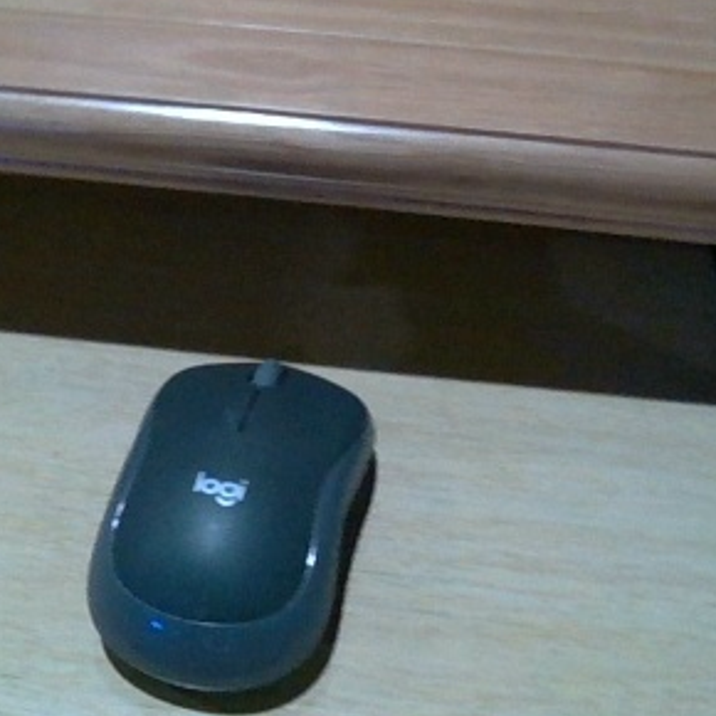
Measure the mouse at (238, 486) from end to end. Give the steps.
True size ~ 8.0 cm
Edges: (184, 688), (273, 361)
Size in the image = sqrt((273 - 184)**2 + (688 - 361)**2) = 339 px
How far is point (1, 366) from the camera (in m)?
0.28
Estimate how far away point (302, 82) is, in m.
0.25
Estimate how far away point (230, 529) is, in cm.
20.7
